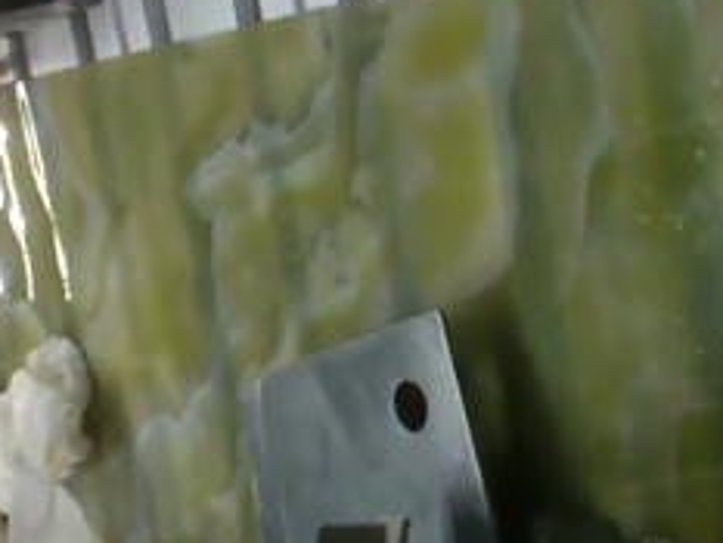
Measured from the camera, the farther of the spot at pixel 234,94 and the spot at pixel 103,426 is the spot at pixel 103,426.
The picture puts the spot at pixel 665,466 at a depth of 24 cm.
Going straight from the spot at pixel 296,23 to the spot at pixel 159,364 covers 12 cm.
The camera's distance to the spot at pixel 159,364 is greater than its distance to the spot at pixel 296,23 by 8 cm.
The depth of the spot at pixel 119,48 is 36 cm.
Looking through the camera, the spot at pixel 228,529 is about 37 cm away.
